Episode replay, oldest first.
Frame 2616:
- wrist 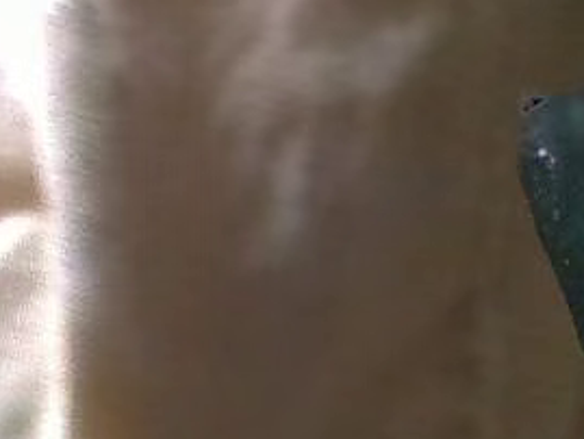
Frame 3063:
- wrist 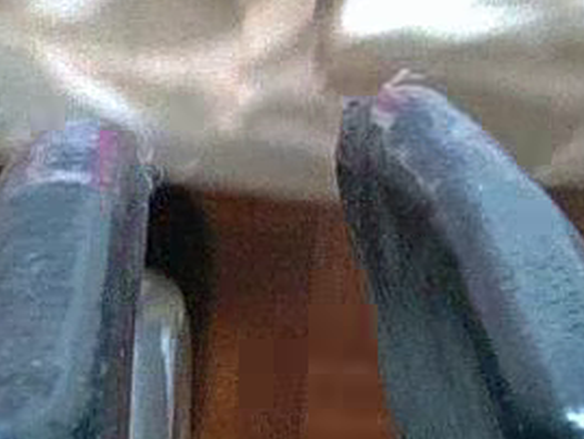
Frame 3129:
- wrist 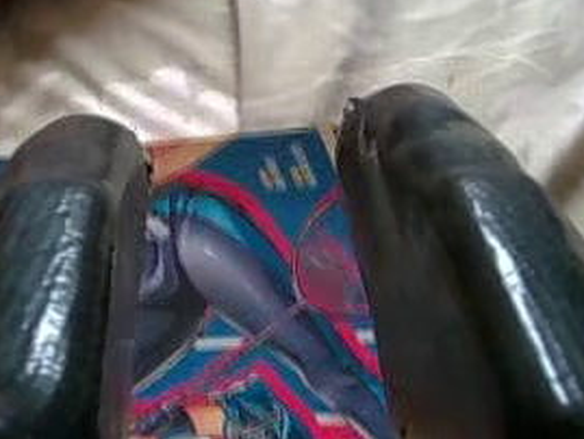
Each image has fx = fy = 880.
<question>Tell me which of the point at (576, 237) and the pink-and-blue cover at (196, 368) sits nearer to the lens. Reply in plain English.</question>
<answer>The closer one is the point at (576, 237).</answer>
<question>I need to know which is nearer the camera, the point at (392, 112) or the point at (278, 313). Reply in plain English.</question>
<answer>The point at (392, 112) is nearer the lens.</answer>
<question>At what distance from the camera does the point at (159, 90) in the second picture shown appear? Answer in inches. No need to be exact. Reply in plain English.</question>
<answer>About 10 in.</answer>
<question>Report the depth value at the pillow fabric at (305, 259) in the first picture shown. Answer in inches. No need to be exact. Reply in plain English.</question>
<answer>The depth is 5 in.</answer>
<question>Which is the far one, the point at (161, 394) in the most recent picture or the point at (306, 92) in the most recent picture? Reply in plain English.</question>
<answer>Farther: the point at (306, 92) in the most recent picture</answer>
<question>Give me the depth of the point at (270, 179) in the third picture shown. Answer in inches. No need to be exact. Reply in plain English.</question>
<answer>Roughly 12 in.</answer>
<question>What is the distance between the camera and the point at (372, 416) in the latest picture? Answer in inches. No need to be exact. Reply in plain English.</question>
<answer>Estimated at 10 in.</answer>
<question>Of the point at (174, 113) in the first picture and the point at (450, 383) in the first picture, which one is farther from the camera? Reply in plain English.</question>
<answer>The point at (450, 383) in the first picture, by depth.</answer>
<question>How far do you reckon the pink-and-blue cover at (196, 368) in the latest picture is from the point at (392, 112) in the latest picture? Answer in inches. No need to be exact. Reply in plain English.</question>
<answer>My estimate is 8 in.</answer>
